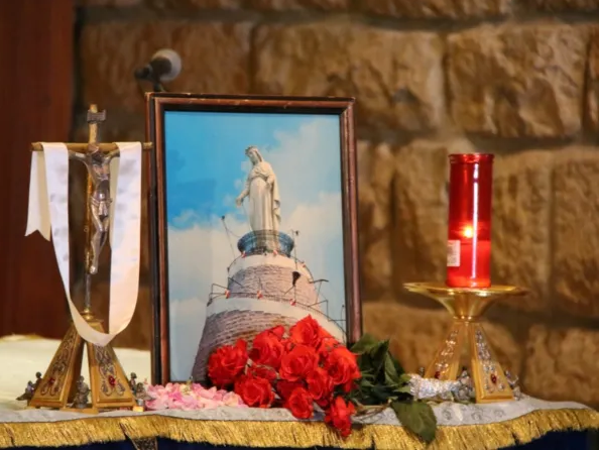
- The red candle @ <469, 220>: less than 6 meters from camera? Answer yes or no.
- Yes
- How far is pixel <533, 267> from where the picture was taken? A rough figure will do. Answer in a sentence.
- It's 3.0 meters away.
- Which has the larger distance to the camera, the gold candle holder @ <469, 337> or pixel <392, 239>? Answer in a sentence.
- Pixel <392, 239> is further away.
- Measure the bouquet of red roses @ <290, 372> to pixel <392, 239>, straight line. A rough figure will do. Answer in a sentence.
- It's about 0.7 meters.
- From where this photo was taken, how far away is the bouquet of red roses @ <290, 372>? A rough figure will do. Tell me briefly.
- 2.5 meters or so.
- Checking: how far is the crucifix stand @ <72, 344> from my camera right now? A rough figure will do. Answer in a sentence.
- I'd estimate 2.5 meters.
